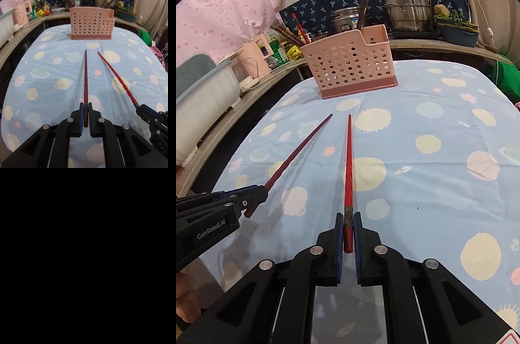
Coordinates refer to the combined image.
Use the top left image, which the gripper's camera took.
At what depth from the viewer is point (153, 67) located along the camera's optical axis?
235mm

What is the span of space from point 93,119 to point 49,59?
23.0 centimetres

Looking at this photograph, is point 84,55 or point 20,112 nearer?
point 20,112

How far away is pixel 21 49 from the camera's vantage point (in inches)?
16.32

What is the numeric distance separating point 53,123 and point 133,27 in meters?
1.095

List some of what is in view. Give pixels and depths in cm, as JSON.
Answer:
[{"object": "tablecloth", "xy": [59, 77], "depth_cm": 20.0}, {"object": "dark red chopstick", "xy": [85, 77], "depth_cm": 19.1}, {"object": "pink holder", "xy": [91, 22], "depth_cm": 23.6}]

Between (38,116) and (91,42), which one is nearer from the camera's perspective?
(38,116)

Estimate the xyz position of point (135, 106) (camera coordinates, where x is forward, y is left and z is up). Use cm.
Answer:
(12.7, -10.1, -4.5)

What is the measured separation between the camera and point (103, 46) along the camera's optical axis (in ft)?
0.905

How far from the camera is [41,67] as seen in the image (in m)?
0.218

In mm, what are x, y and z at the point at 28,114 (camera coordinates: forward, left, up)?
(147, 133, -72)

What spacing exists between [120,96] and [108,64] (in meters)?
0.101

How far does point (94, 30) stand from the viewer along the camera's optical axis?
0.270 metres

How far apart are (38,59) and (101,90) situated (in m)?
0.230

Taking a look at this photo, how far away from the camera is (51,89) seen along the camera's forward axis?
18.2 cm

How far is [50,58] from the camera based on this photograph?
0.237 metres

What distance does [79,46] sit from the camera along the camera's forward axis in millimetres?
273

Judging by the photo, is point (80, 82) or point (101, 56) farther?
point (101, 56)
